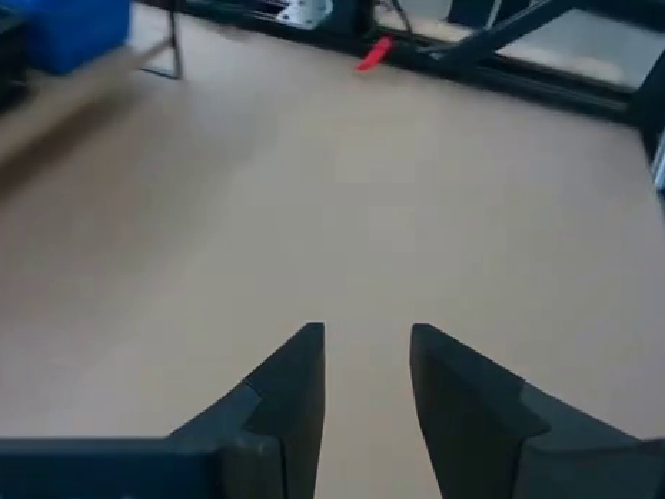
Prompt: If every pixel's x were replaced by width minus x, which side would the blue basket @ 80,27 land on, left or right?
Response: right

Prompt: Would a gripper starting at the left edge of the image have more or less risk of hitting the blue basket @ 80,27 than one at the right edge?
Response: more

